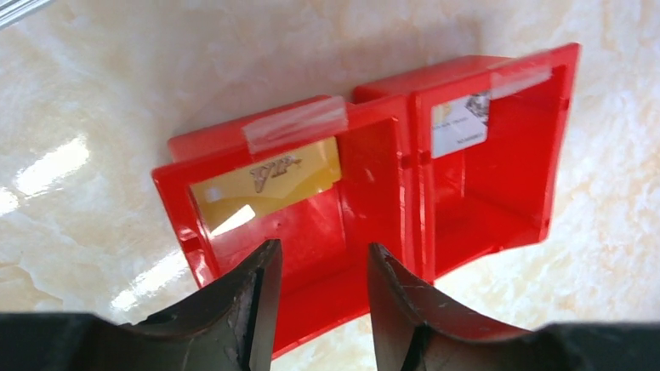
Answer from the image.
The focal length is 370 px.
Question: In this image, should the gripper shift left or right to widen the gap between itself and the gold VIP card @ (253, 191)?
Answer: Right

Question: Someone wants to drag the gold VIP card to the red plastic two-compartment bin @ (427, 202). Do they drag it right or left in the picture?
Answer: Right

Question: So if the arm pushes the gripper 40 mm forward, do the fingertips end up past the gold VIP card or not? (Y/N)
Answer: N

